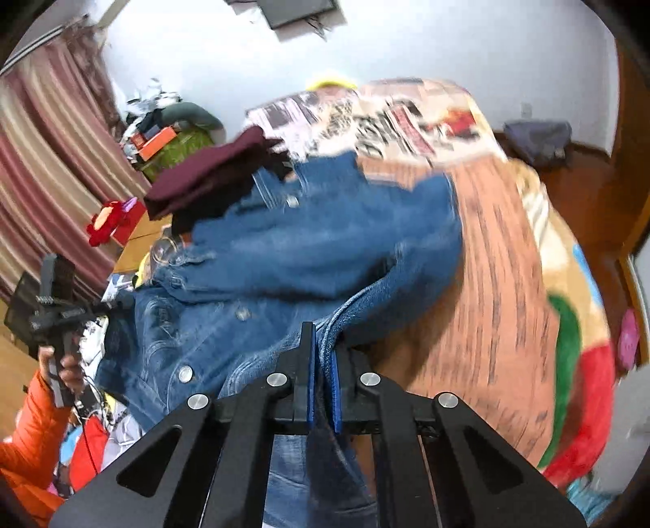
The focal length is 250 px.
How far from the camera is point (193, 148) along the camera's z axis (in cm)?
149.6

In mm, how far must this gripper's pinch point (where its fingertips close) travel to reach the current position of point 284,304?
137

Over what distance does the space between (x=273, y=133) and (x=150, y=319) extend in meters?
0.63

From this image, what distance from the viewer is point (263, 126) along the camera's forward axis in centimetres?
68.1

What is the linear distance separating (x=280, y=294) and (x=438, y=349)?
16.7 centimetres

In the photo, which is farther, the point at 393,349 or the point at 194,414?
the point at 393,349

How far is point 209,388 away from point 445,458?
8.01 inches

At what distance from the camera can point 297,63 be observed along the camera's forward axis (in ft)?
3.68

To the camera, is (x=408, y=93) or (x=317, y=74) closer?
(x=408, y=93)

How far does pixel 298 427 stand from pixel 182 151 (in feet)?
6.07

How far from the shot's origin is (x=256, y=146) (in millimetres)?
411

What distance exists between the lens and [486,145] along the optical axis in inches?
16.64

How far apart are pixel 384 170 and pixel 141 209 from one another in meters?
1.27

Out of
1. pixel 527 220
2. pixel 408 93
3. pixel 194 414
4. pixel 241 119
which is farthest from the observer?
pixel 241 119

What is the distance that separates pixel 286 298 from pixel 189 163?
38.4 centimetres

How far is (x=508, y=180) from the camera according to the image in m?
0.27

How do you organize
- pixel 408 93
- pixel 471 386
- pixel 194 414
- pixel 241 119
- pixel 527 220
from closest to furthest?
1. pixel 194 414
2. pixel 471 386
3. pixel 527 220
4. pixel 408 93
5. pixel 241 119

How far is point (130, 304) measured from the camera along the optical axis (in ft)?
0.94

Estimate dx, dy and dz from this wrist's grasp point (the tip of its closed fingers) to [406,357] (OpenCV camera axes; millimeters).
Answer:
(66, 29, 41)

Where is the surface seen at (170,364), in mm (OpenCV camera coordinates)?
(-156, 101, 221)

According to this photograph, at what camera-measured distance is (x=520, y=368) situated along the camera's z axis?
13.4 centimetres

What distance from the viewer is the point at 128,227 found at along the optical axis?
102.5 cm

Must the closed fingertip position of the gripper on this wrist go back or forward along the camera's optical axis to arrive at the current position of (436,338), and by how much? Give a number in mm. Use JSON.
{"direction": "forward", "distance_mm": 43}

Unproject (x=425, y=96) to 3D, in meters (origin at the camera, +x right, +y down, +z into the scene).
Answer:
(0.319, -0.511, 0.559)

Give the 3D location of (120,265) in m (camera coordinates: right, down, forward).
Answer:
(-0.748, -0.017, 0.744)

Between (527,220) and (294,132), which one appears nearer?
(527,220)

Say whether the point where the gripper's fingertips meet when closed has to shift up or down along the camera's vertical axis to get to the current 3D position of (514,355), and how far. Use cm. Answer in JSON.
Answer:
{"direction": "down", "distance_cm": 3.0}
